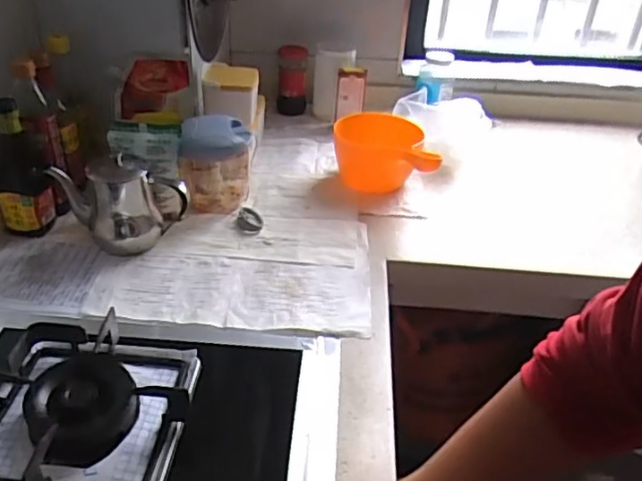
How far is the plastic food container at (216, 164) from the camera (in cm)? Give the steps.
Opposite edges: (216, 114), (216, 214)
Real size ≈ 15.9 cm
Apparent size = 214 - 114 = 100 px
Focal length ≈ 620 px
Depth = focal length × real size / apparent size = 620 × 15.9 / 100 = 98.6 cm
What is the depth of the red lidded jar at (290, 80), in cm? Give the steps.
Opposite edges: (293, 44), (291, 116)
Real size ≈ 15.2 cm
Apparent size = √((293 - 291)² + (116 - 44)²) = 72 px
Depth = focal length × real size / apparent size = 620 × 15.2 / 72 = 130.9 cm
